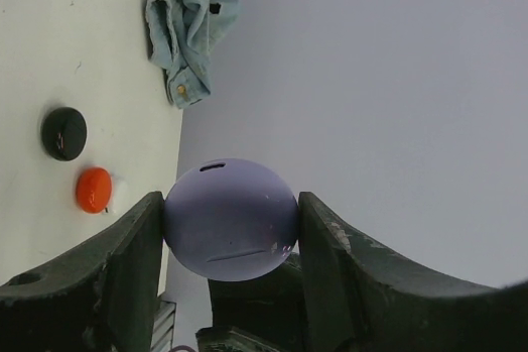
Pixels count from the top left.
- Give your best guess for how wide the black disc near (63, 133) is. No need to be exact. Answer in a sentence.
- Measured across, the black disc near (63, 133) comes to 4 centimeters.
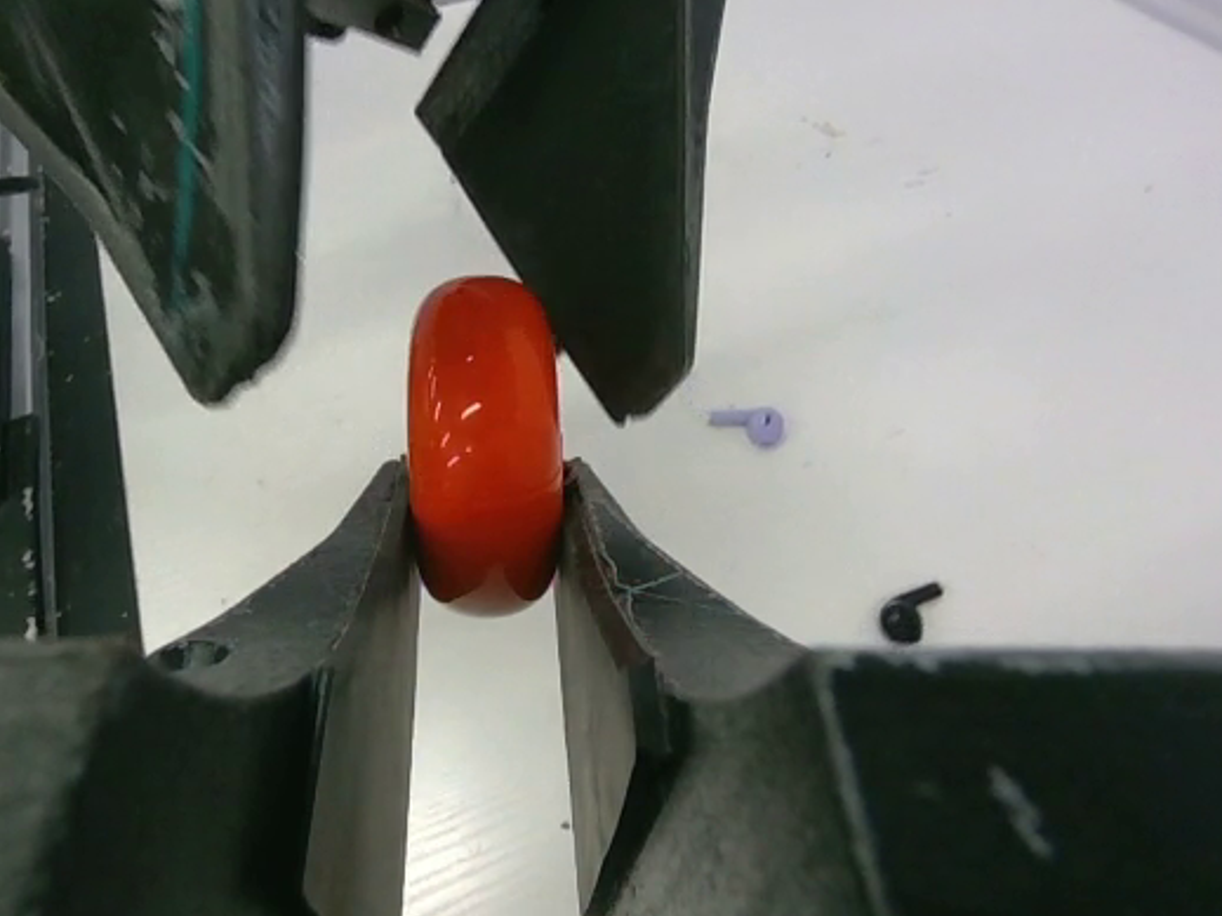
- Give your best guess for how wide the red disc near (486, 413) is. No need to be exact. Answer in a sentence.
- Measured across, the red disc near (486, 413) comes to 2 centimeters.
